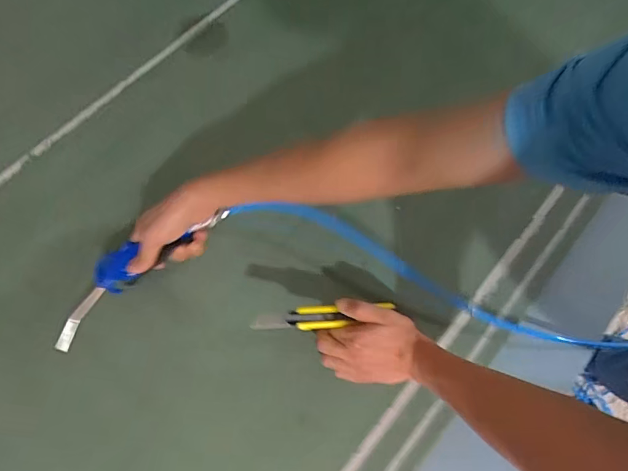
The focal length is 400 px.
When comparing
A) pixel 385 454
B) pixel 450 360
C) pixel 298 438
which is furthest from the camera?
pixel 298 438

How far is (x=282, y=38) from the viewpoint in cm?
84.8

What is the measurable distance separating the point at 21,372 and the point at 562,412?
2.050ft

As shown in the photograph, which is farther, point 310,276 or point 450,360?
point 310,276

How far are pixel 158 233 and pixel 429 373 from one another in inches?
14.62

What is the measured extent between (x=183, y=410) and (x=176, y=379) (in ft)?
0.142

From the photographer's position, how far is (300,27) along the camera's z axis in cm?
86.1

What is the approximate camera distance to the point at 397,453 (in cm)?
50.3

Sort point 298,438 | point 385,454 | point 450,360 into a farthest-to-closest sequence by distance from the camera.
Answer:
point 298,438
point 385,454
point 450,360

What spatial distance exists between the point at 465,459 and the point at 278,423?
0.252 m

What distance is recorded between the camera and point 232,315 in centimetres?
58.6

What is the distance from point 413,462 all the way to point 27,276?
58.8 centimetres

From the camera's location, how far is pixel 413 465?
500 millimetres

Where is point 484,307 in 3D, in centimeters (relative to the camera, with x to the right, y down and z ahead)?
(24.4, 10.2, 55.6)

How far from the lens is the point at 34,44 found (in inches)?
33.99

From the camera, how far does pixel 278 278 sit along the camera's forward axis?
0.581 metres

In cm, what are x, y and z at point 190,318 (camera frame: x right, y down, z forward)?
(-17.3, 11.8, 58.3)

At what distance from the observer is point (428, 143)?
1.182 ft

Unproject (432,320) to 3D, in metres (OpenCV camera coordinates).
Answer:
(0.168, 0.121, 0.557)

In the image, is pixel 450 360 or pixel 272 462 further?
pixel 272 462

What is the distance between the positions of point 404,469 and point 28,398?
1.592ft

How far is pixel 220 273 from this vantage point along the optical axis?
22.80 inches

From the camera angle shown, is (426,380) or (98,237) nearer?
(426,380)
